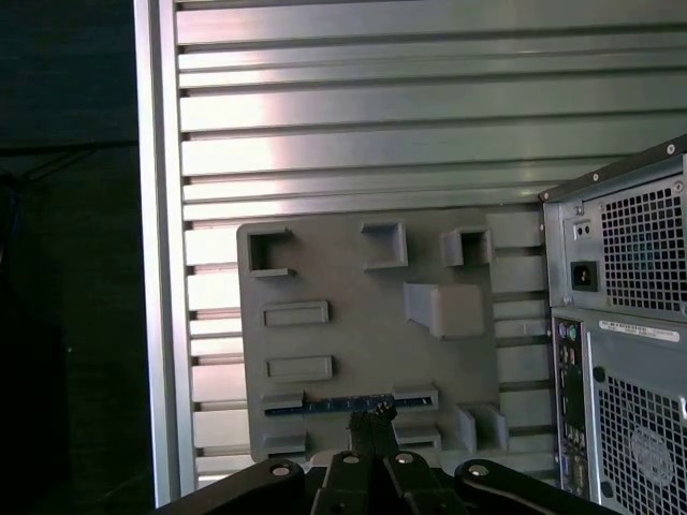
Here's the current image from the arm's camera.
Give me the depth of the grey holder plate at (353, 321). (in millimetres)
367 millimetres or so.
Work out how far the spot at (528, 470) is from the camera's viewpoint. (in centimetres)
Roughly 37.1 centimetres.
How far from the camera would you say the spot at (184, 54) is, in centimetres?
About 38.3 centimetres from the camera.
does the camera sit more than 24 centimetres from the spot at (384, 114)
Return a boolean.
true
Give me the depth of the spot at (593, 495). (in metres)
Its depth is about 0.317 metres.
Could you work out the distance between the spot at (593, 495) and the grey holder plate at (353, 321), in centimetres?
Roughly 22.4 centimetres in a straight line.
